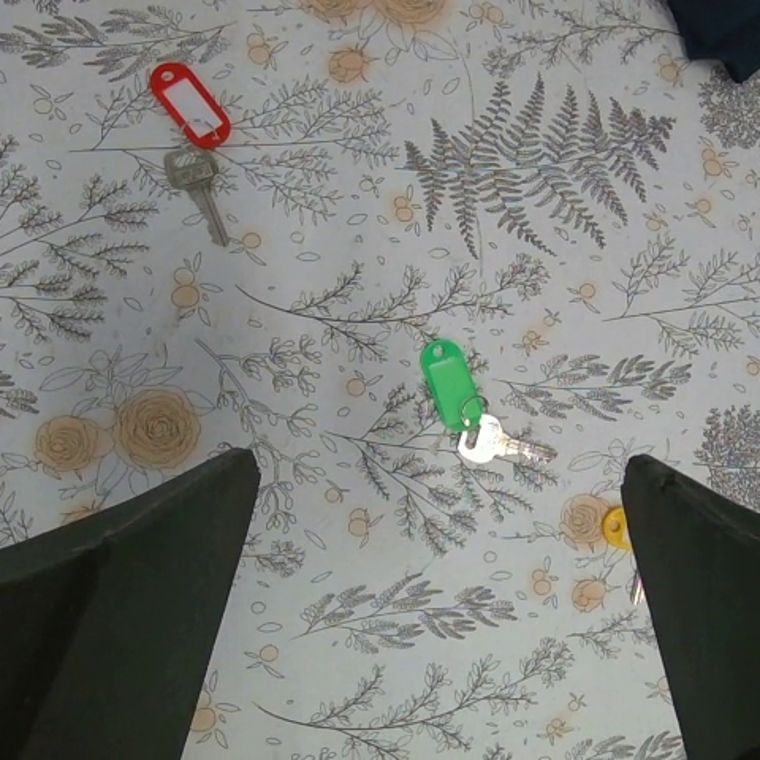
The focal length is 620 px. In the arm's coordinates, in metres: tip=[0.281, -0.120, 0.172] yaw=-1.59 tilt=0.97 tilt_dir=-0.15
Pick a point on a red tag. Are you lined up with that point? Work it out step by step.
Red tag: at (198, 114)
Spot straight below the gripper: (378, 452)
Offset right in the picture: about -0.090 m
Offset up in the picture: about 0.166 m
Picture right, in the arm's axes = (cos(yaw), sin(yaw)) = (cos(-1.59), sin(-1.59)) = (-0.019, -1.000)
Picture up, in the arm's axes = (-sin(yaw), cos(yaw)) = (1.000, -0.019)
Move = offset right * picture right + offset up * picture up = -0.090 * (-0.019, -1.000) + 0.166 * (1.000, -0.019) = (0.168, 0.087) m
New position = tip + move = (0.281, -0.120) + (0.168, 0.087) = (0.449, -0.033) m
Length of the move = sqrt(0.168^2 + 0.087^2) = 0.189 m
Lined up (within 0.02 m)? 0.189 >= 0.02, so no
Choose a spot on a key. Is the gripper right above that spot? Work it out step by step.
Key: at (192, 167)
Spot straight below the gripper: (378, 452)
Offset right in the picture: about -0.093 m
Offset up in the picture: about 0.140 m
Picture right, in the arm's axes = (cos(yaw), sin(yaw)) = (cos(-1.59), sin(-1.59)) = (-0.019, -1.000)
Picture up, in the arm's axes = (-sin(yaw), cos(yaw)) = (1.000, -0.019)
Move = offset right * picture right + offset up * picture up = -0.093 * (-0.019, -1.000) + 0.140 * (1.000, -0.019) = (0.142, 0.090) m
New position = tip + move = (0.281, -0.120) + (0.142, 0.090) = (0.423, -0.030) m
Length of the move = sqrt(0.142^2 + 0.090^2) = 0.168 m
Lined up (within 0.02 m)? 0.168 >= 0.02, so no
